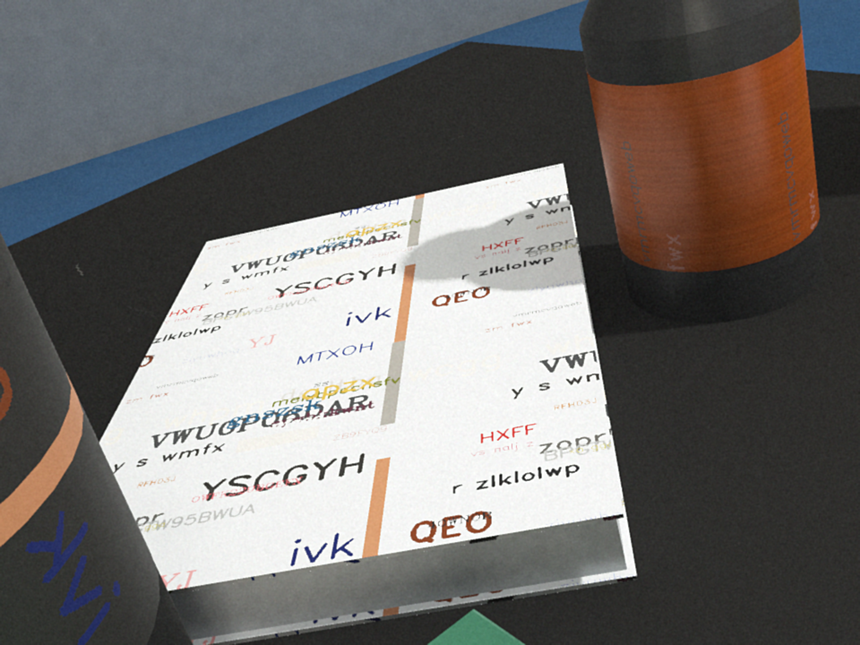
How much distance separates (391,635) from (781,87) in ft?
0.50

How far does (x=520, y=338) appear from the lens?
26.9 centimetres

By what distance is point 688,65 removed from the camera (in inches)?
9.92

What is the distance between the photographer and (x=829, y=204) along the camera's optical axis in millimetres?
325

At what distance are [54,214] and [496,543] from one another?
119.81 inches

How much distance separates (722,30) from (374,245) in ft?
0.43

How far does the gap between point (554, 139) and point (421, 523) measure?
24.8 centimetres

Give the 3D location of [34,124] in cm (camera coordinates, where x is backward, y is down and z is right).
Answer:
(-338.5, -60.3, -120.3)

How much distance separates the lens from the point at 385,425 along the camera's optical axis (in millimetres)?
249

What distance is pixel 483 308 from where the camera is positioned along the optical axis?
0.29m

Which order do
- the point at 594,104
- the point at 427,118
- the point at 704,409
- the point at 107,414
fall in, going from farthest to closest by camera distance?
1. the point at 427,118
2. the point at 107,414
3. the point at 594,104
4. the point at 704,409

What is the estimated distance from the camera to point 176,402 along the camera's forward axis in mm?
284

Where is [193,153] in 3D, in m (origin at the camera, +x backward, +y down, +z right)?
(-3.232, -0.490, -0.685)

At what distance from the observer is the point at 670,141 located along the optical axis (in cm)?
26.2

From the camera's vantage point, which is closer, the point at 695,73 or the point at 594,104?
the point at 695,73

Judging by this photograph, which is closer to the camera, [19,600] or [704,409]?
[19,600]

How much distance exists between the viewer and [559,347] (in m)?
0.26

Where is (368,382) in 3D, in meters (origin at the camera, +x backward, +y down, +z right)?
(-0.268, 0.014, -0.015)

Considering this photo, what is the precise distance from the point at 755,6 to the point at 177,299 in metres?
0.19

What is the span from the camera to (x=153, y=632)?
0.17 metres

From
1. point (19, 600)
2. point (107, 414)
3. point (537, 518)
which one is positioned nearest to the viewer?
point (19, 600)

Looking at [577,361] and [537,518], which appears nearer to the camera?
[537,518]

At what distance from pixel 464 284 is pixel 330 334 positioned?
39 mm
